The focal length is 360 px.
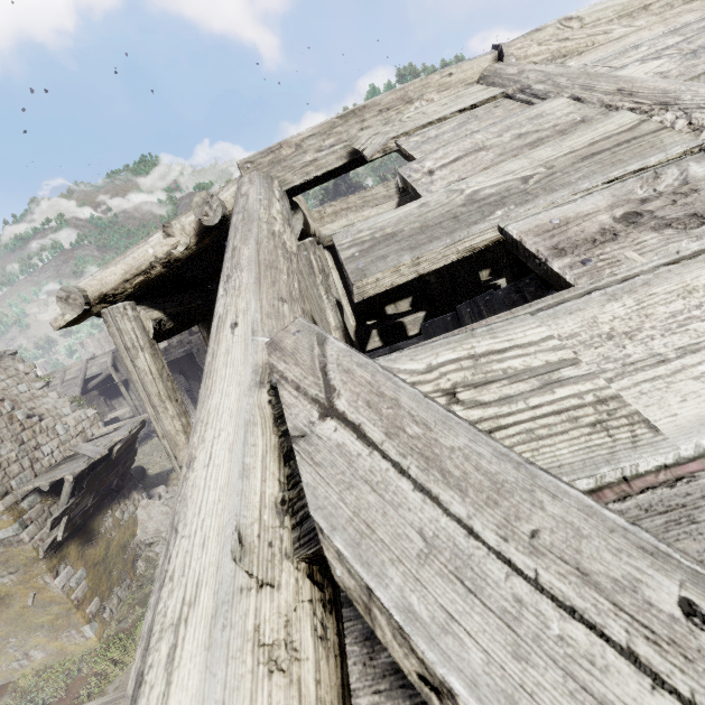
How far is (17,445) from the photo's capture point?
1292 cm

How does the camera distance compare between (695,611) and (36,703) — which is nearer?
(695,611)

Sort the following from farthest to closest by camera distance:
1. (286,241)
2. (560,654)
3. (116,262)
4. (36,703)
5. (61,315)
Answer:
(36,703)
(61,315)
(116,262)
(286,241)
(560,654)

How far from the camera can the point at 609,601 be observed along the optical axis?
0.58 metres

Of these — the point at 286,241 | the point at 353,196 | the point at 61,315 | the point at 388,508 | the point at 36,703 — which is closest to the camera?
the point at 388,508

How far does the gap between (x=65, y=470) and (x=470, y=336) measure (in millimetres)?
16068

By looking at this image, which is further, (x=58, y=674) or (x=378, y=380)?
(x=58, y=674)

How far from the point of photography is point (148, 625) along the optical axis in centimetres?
89

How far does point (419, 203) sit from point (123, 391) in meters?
41.3

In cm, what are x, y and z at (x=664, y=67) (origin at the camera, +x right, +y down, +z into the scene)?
(192, -175, 221)

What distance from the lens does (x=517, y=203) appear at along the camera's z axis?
5.91 feet

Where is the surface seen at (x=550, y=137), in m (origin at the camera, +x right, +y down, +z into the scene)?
(1.17, -1.27, 2.12)

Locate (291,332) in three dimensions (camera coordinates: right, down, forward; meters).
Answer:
(-0.22, -0.07, 1.28)

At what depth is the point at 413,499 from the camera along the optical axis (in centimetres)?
75

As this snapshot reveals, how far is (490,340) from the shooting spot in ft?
4.03

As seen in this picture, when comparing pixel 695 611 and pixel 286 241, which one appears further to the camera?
pixel 286 241

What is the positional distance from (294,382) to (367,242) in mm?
1243

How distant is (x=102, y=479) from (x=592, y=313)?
59.7 ft

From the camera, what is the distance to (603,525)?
0.68m

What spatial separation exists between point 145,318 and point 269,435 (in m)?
3.85

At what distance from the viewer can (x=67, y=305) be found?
3911 mm

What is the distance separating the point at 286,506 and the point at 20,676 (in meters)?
20.1

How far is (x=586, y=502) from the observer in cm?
71
